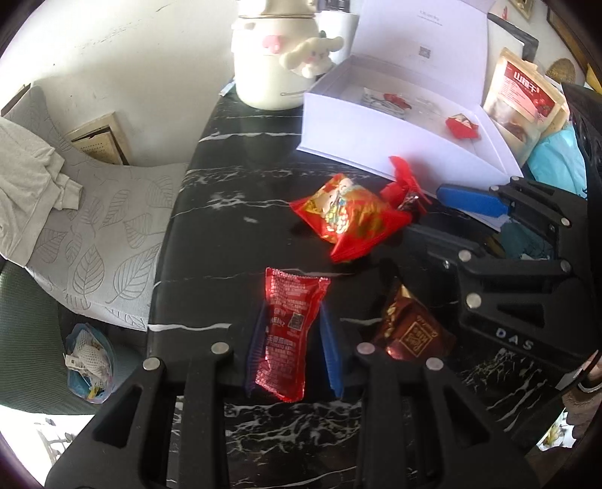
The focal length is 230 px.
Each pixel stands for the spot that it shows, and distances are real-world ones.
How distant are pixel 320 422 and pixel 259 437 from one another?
0.034m

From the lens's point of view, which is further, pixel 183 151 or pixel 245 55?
pixel 183 151

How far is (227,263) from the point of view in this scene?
143mm

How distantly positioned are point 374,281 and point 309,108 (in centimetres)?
14.0

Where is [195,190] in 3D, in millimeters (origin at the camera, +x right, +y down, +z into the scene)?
(-80, -42, 175)

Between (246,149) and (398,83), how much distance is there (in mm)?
269

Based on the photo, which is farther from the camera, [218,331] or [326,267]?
[326,267]

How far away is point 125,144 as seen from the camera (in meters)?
0.582

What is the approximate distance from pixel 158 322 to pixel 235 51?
0.847ft

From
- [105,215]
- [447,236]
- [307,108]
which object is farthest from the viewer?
[105,215]

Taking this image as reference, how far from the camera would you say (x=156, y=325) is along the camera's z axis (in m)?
0.119

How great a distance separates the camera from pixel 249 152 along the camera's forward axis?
0.658 feet

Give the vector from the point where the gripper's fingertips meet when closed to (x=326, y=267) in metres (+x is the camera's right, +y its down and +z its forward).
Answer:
(0.021, -0.018, 0.013)

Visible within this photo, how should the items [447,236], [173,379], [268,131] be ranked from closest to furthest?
[173,379], [447,236], [268,131]

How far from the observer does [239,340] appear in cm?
8.1

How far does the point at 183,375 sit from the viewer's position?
6.4 centimetres

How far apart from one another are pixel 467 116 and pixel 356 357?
0.395 meters

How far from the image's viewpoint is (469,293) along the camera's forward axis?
0.080 m

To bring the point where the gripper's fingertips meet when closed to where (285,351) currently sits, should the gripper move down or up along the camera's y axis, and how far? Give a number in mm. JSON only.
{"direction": "down", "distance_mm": 19}

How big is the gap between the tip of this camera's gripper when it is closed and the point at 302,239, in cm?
4.3

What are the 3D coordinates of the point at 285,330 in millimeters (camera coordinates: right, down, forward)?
(-4, 45, 112)

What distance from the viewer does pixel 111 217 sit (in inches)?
19.03

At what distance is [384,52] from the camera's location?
243 millimetres

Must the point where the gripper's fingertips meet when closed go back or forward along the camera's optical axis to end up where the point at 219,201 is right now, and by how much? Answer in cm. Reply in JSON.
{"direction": "forward", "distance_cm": 3.8}

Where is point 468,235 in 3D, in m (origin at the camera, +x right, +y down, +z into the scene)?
(0.155, -0.005, 0.162)

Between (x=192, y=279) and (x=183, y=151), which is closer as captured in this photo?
(x=192, y=279)

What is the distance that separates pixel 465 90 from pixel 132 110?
81.4cm
